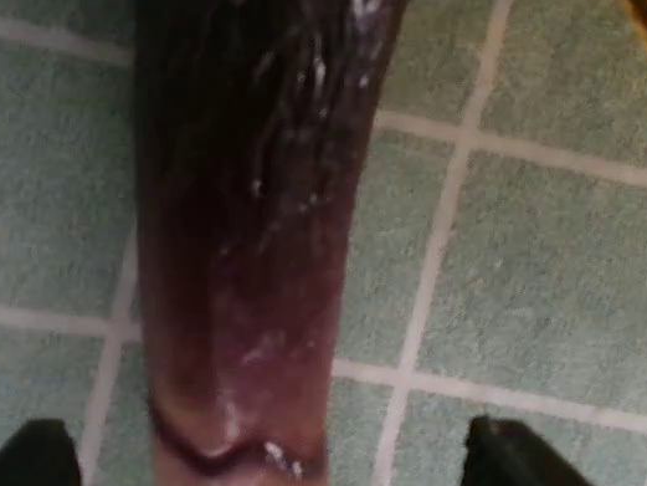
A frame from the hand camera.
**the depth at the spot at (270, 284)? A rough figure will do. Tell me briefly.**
14 cm or so.

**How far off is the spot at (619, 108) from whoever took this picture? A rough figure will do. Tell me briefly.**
About 18 cm.

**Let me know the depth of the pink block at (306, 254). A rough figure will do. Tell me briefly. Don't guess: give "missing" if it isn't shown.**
missing

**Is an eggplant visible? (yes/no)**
Yes.

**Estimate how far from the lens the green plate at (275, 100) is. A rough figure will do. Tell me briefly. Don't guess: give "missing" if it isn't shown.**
missing

